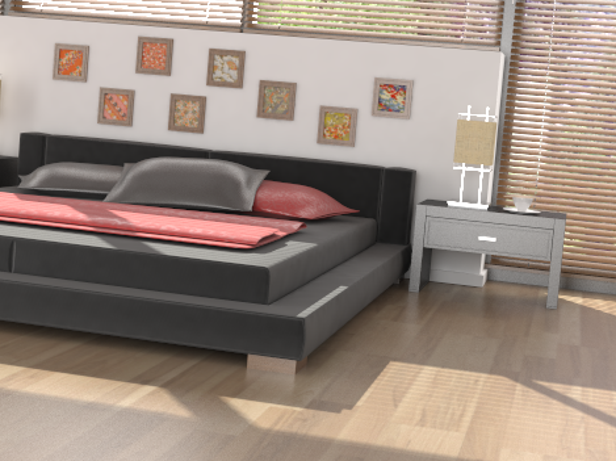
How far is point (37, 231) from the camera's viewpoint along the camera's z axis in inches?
167

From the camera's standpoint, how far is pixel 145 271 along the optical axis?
3.93m

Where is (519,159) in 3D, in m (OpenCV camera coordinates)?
(1.12, -0.38, 6.15)

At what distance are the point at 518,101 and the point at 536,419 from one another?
3.07m

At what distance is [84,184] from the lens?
18.3 feet

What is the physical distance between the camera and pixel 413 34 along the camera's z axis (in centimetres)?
624

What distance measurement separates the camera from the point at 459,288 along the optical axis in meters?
5.87

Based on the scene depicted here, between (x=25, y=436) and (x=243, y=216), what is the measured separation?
2.25 metres

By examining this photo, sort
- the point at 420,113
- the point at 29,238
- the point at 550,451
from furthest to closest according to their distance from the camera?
the point at 420,113
the point at 29,238
the point at 550,451

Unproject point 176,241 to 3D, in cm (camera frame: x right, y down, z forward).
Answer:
(-47, 4, 420)

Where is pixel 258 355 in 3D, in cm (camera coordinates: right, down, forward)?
(-16, 39, 372)

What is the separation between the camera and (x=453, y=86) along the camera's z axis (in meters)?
5.92

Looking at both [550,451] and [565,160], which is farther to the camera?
[565,160]

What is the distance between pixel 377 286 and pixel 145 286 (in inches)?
52.9

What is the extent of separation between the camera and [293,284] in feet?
13.7

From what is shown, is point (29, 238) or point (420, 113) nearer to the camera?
point (29, 238)

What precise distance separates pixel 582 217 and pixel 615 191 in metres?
0.22

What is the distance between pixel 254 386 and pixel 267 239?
982mm

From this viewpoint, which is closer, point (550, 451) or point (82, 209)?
point (550, 451)

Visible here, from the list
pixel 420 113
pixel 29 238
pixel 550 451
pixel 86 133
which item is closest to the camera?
pixel 550 451

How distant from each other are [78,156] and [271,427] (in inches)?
136

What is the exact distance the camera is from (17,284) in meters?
3.88

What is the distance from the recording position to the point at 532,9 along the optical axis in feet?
20.0
